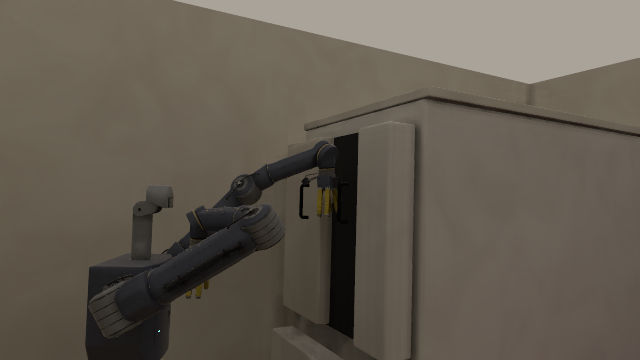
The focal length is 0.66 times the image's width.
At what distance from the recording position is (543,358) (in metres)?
1.780

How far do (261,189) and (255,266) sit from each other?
763mm

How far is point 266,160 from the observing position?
235.5cm

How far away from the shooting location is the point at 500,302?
166.3 cm

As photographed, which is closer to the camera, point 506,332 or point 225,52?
point 506,332

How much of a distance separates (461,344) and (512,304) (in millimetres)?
302

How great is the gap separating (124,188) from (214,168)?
1.432 ft

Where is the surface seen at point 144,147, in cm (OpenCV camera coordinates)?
(-84.3, -15.6, 205.8)

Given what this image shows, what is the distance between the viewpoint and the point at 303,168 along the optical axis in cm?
164.6

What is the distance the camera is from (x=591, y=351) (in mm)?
1944

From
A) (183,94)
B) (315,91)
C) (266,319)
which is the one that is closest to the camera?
(183,94)

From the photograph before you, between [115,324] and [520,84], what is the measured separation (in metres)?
3.324

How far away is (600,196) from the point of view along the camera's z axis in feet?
6.585

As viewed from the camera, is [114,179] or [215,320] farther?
[215,320]

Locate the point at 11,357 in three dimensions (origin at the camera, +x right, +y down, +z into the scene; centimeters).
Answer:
(-129.0, 74.2, 179.1)

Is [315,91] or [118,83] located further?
[315,91]

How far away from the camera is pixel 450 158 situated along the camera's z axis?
5.096ft

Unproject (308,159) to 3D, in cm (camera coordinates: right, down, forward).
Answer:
(-4.4, -7.8, 163.0)

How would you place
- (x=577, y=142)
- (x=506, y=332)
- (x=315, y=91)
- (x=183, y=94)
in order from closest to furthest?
1. (x=506, y=332)
2. (x=577, y=142)
3. (x=183, y=94)
4. (x=315, y=91)

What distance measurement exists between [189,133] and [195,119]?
7.9cm

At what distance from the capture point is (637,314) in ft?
7.019

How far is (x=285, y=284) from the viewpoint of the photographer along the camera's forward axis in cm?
217.2

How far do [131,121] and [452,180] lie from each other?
1483 millimetres
